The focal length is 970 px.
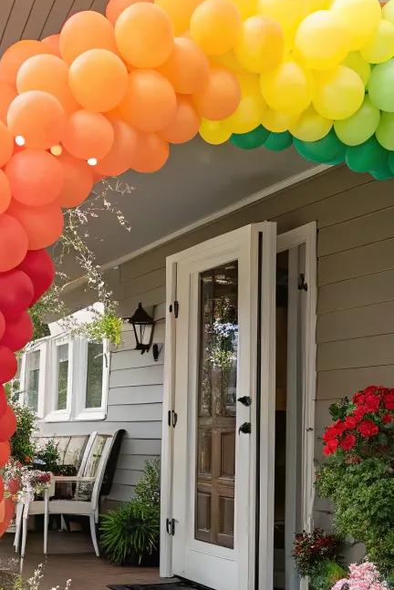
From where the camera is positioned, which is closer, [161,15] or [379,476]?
[161,15]

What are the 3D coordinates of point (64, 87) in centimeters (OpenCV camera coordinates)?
(-35, -55, 266)

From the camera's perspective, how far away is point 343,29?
2.86 meters

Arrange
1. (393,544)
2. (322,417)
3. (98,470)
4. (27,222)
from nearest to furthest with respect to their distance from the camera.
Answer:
(27,222) → (393,544) → (322,417) → (98,470)

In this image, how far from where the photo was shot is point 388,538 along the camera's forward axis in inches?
158

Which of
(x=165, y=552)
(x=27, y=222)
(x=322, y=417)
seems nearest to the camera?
(x=27, y=222)

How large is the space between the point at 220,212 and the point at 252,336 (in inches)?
50.5

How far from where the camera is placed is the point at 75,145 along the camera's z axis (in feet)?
8.65

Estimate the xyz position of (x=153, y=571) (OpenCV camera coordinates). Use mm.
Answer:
(-307, 1956, 6796)

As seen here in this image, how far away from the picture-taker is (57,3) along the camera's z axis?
3830 mm

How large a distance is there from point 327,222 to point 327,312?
0.50m

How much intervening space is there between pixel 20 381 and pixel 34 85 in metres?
9.79

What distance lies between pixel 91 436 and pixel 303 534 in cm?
375

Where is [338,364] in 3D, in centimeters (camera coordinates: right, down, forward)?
(78, 38, 527)

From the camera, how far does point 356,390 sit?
509 cm

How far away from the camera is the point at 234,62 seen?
9.43 feet

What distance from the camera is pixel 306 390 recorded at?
220 inches

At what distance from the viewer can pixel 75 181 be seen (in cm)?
270

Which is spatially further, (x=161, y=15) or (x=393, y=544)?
(x=393, y=544)

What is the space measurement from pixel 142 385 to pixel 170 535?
1.71 metres

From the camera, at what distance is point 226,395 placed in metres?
5.97

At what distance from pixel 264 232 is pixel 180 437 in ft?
5.27

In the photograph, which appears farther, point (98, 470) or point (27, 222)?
point (98, 470)
